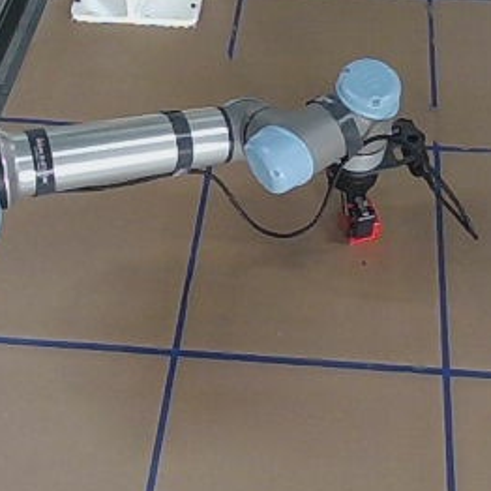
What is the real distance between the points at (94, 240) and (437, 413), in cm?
59.8
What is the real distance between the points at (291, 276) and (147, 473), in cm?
34.5
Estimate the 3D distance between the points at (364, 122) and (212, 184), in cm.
45.5
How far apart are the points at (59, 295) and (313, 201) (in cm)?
43.2
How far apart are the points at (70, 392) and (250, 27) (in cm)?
76.8
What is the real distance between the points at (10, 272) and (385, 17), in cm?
85.3
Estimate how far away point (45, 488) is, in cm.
91.5
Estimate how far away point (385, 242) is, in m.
1.13
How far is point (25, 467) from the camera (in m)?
0.93
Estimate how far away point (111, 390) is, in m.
0.99
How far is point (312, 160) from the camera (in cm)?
78.4
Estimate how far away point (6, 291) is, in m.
1.08
